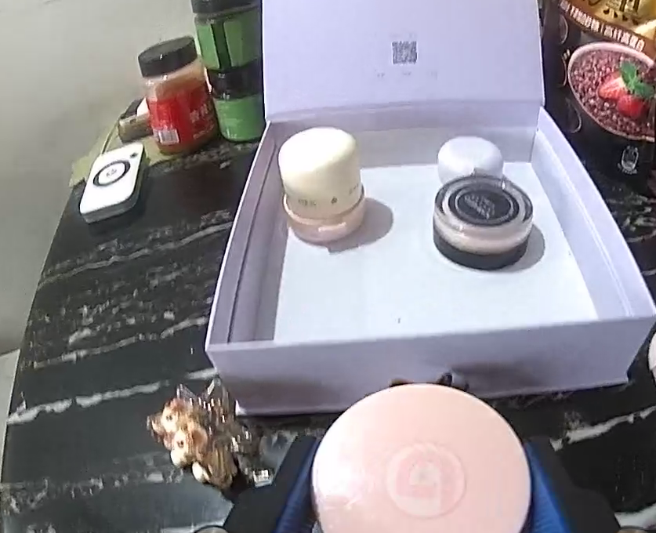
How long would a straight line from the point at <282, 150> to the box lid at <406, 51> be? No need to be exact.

Around 13 cm.

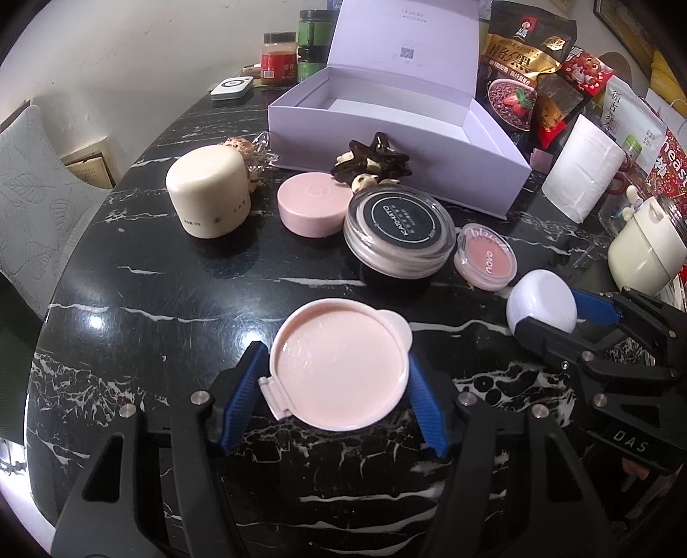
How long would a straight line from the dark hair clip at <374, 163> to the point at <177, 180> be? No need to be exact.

Around 13 cm.

